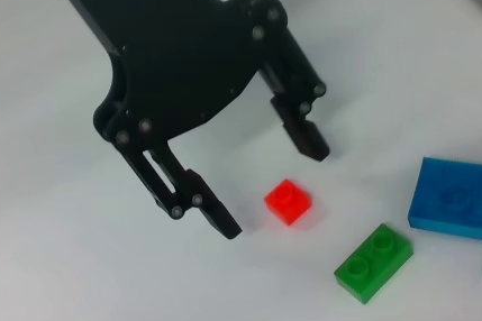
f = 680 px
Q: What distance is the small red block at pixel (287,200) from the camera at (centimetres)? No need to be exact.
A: Approximately 32 centimetres.
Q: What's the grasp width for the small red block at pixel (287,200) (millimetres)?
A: I'd estimate 17 millimetres.
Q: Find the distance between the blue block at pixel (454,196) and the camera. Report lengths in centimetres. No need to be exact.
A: The depth is 29 centimetres.
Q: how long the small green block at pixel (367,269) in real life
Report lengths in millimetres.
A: I'd say 32 millimetres.
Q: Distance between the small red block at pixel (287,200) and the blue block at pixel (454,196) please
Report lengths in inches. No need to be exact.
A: approx 3 inches
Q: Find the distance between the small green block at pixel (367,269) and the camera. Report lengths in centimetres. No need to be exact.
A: Somewhere near 28 centimetres.
